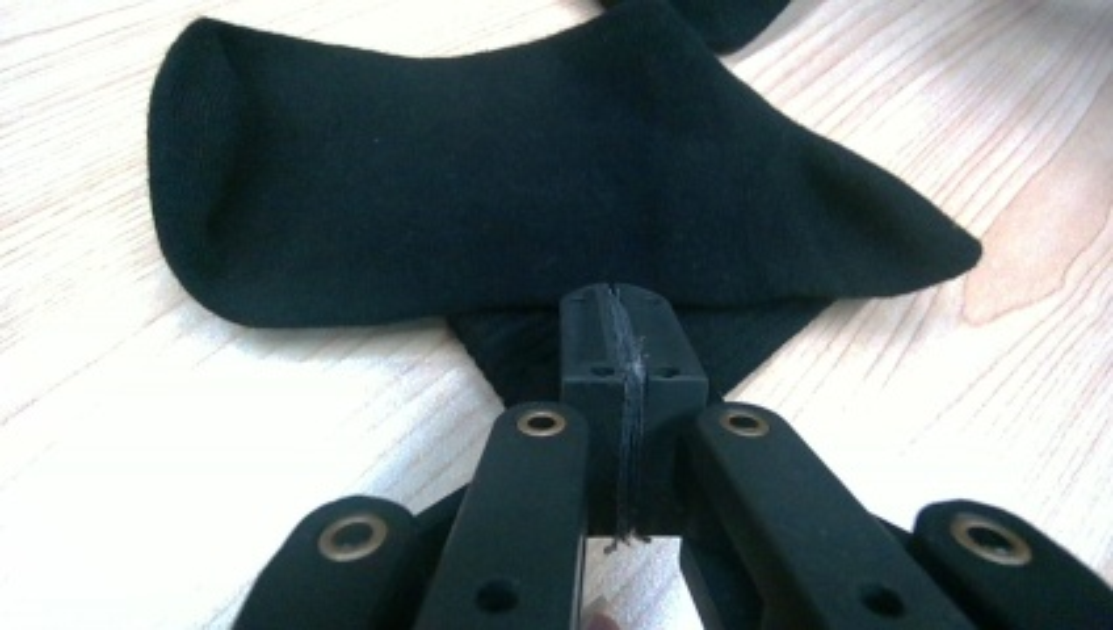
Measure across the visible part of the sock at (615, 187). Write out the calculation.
Physical span ≈ 17.2 cm
Edges: (151, 177), (918, 195)
Span in pixels = sqrt((918 - 151)^2 + (195 - 177)^2) = 767 px
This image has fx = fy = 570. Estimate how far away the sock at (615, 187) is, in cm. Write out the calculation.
Depth = focal length * physical span / span in pixels = 570 * 17.2 / 767 = 12.8 cm
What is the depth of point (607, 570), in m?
0.106
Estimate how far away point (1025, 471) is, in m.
0.123
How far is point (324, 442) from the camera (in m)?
0.113
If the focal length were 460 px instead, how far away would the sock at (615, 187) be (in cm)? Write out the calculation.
Depth = focal length * physical span / span in pixels = 460 * 17.2 / 767 = 10.3 cm
